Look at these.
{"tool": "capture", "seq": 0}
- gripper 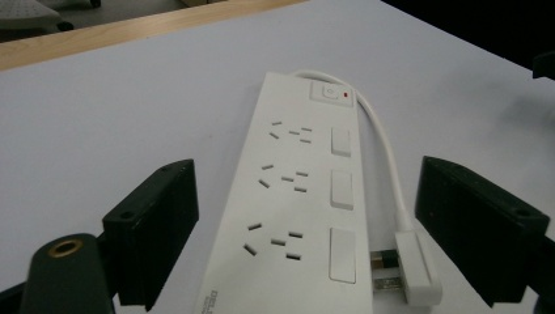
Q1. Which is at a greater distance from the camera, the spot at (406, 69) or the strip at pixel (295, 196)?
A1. spot at (406, 69)

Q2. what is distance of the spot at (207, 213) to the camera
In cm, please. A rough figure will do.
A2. 19

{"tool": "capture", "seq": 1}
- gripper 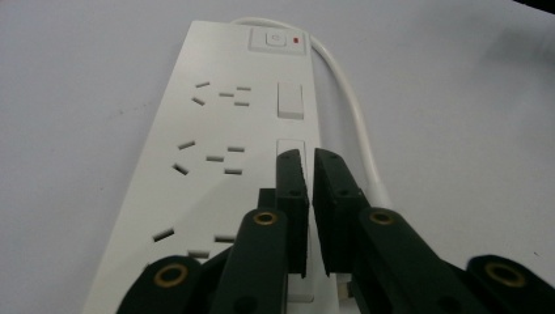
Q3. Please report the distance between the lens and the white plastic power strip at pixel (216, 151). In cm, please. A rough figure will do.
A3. 13

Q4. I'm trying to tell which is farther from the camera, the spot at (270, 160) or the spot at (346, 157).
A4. spot at (346, 157)

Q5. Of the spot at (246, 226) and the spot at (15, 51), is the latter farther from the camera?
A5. yes

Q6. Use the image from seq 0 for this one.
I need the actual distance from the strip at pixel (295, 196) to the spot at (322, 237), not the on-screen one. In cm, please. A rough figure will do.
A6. 3

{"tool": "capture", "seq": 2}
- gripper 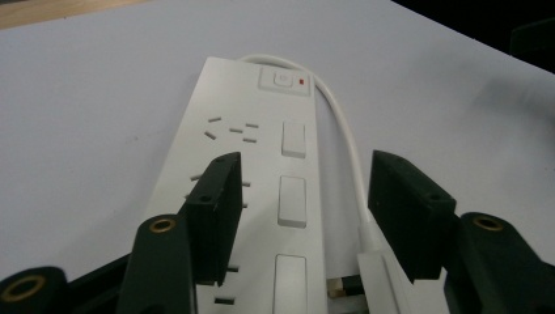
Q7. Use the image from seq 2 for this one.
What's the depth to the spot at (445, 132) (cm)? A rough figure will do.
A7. 24

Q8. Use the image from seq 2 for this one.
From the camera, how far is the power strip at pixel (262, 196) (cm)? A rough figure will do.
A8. 15

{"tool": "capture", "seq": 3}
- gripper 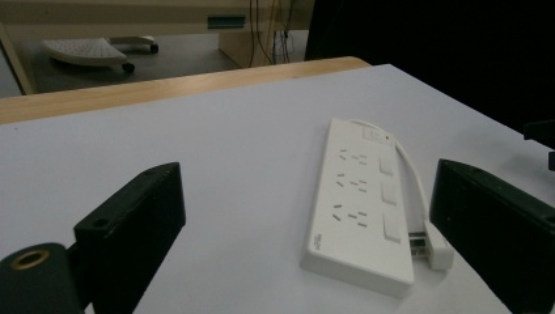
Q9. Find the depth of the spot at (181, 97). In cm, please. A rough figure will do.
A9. 40

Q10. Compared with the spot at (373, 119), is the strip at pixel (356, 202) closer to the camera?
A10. yes

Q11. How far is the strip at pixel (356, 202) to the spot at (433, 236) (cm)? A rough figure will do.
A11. 7

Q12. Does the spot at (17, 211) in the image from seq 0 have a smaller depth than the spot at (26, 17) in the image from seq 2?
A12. yes

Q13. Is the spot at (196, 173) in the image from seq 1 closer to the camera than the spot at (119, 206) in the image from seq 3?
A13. no

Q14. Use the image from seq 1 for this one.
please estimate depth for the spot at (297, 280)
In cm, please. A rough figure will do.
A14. 10

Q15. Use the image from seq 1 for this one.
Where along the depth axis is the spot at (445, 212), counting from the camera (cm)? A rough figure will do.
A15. 15

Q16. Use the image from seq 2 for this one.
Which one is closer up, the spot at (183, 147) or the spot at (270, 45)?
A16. spot at (183, 147)

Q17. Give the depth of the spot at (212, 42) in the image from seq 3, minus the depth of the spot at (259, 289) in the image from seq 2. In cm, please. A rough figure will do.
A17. 209

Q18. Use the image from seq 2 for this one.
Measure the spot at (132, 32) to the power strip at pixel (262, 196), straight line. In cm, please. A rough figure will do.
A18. 23

